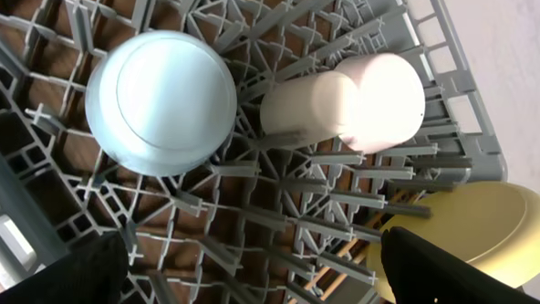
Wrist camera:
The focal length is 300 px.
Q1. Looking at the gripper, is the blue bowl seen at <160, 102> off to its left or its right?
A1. For the blue bowl seen at <160, 102>, it's left.

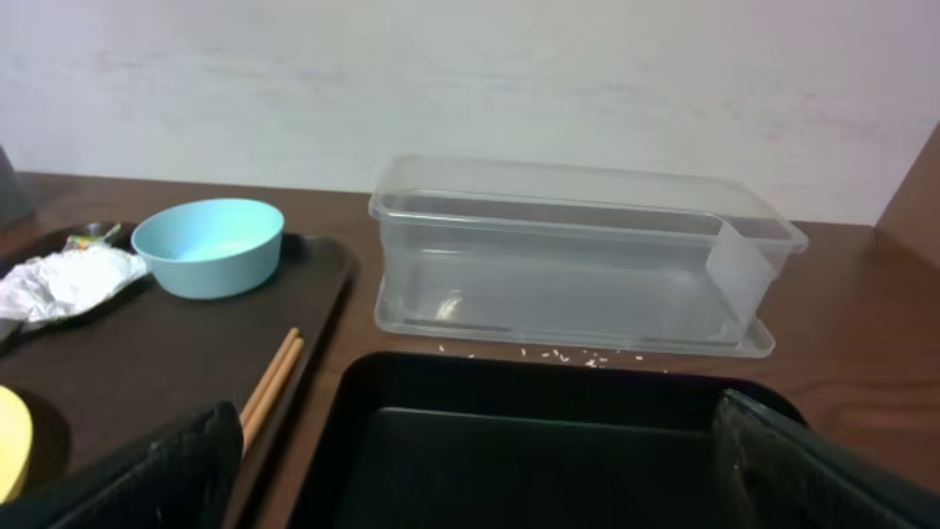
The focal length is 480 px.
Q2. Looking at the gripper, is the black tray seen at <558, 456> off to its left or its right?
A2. For the black tray seen at <558, 456>, it's right.

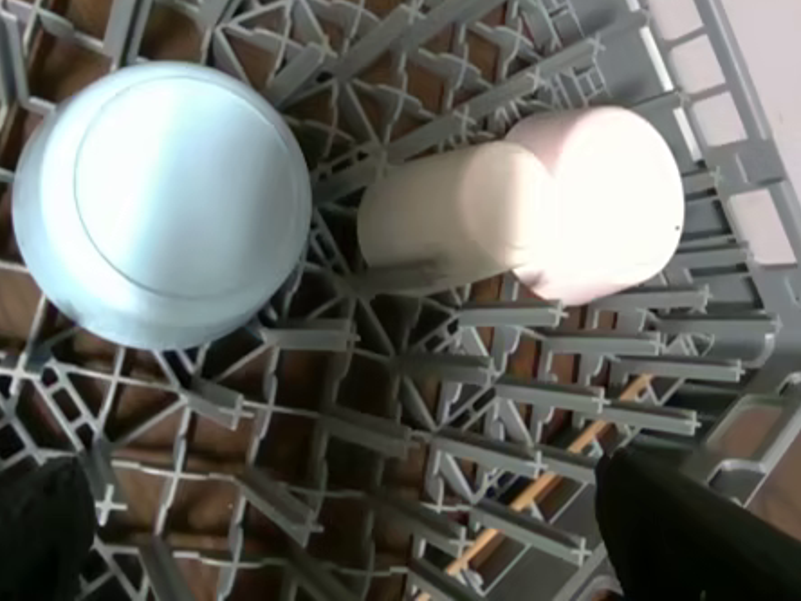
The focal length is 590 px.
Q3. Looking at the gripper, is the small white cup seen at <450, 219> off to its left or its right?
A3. For the small white cup seen at <450, 219>, it's right.

